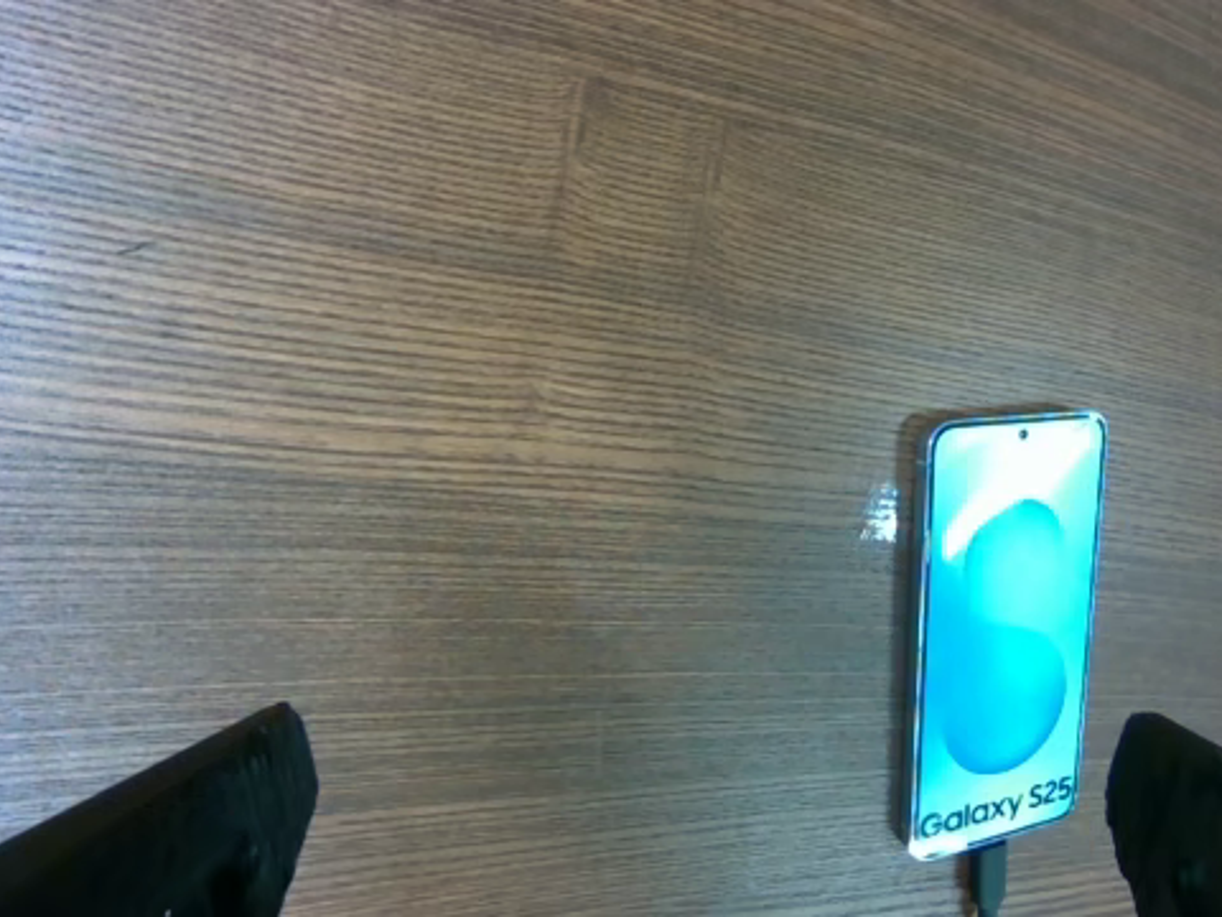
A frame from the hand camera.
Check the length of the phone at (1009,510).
14.5 cm.
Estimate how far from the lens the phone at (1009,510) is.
25.9 cm.
